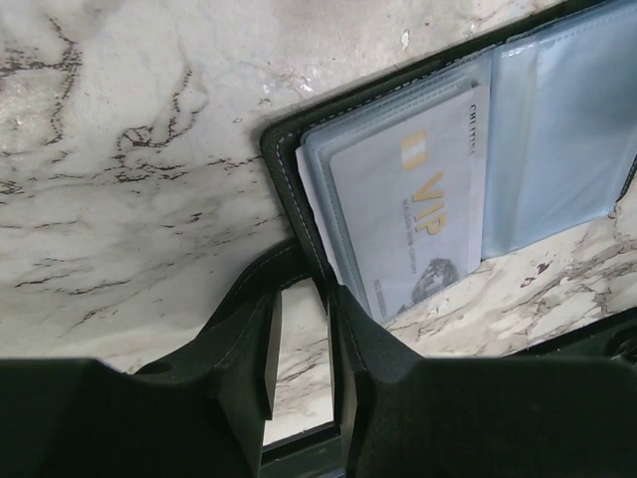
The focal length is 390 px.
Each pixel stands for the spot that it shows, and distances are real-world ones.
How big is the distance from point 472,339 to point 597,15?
183 mm

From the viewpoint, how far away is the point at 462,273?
0.167m

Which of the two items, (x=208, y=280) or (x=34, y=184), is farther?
(x=208, y=280)

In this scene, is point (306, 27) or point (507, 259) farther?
point (507, 259)

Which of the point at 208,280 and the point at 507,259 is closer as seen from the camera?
the point at 208,280

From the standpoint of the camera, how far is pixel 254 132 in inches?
4.31

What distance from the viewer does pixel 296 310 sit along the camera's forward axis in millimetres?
165

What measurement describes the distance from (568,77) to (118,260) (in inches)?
6.07

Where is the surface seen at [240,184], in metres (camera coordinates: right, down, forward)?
(-0.025, -0.018, 0.118)

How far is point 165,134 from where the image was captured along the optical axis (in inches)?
3.98

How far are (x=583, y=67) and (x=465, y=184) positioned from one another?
5.2 centimetres

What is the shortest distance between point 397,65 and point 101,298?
117 mm

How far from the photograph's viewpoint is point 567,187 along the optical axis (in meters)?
0.158

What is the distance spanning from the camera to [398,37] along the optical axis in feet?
0.351

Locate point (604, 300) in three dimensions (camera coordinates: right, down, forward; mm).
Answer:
(211, 42, 288)

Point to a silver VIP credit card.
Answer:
[408, 214]

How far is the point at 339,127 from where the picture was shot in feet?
0.350

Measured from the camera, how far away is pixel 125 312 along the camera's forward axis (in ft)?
0.437
